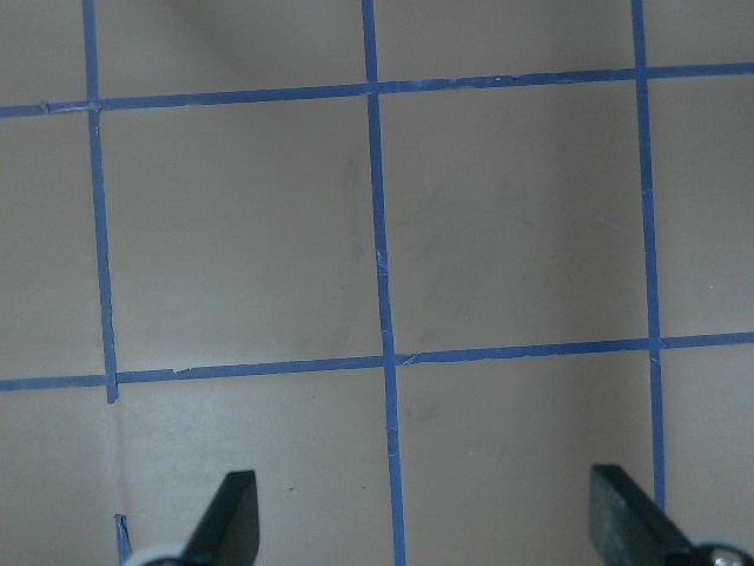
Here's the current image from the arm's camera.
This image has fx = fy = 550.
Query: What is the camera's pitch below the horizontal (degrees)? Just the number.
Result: 88
